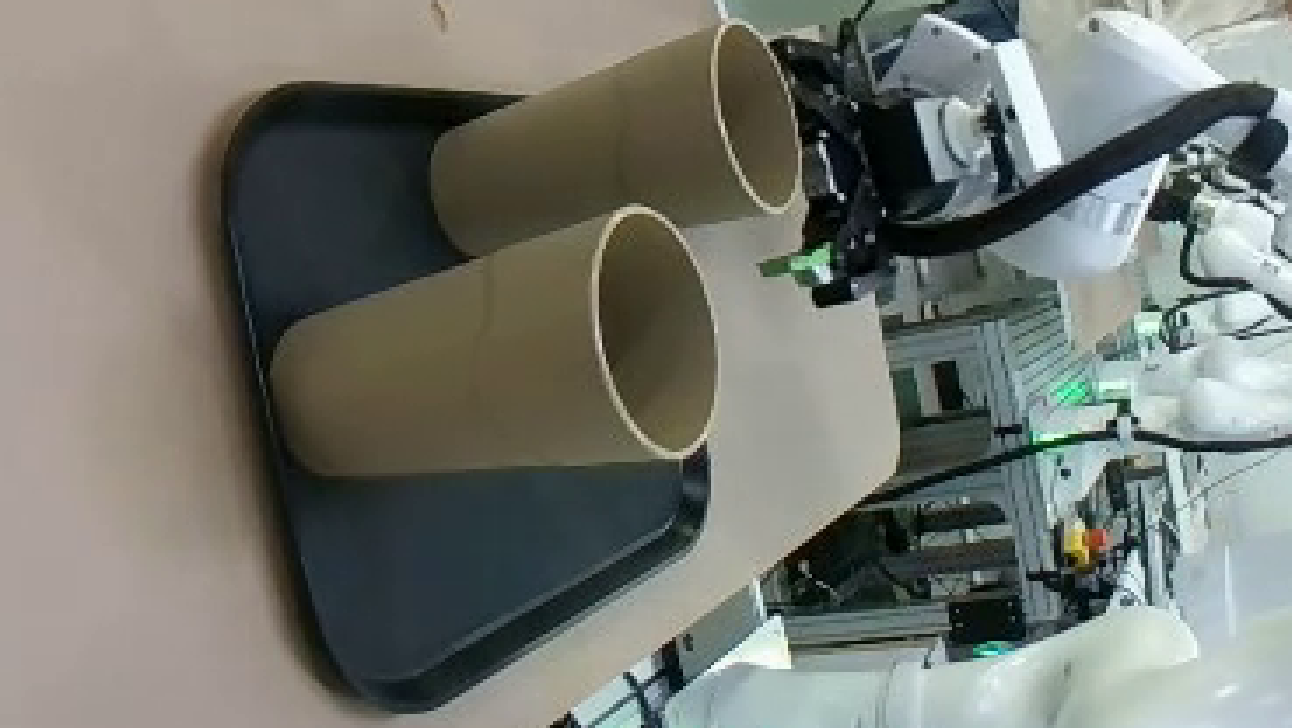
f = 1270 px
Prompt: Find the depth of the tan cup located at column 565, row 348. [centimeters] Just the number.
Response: 39.8

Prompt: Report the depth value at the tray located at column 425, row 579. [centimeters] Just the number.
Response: 51.8

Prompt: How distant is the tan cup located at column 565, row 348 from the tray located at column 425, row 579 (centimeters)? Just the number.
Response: 17.3

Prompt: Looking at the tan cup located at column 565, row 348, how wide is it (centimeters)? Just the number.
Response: 7.0

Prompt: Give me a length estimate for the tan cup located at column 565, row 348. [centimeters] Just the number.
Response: 16.6

